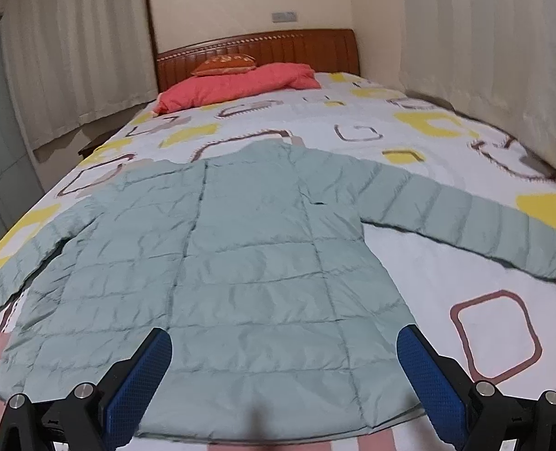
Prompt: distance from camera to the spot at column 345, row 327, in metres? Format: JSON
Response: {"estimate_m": 0.215}

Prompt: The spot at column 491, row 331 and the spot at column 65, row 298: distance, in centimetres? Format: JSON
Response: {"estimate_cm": 47.4}

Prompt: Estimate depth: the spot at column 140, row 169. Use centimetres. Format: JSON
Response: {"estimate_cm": 54.6}

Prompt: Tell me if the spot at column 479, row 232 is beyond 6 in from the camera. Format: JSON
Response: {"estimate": true}

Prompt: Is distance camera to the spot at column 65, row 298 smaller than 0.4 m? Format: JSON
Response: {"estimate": true}

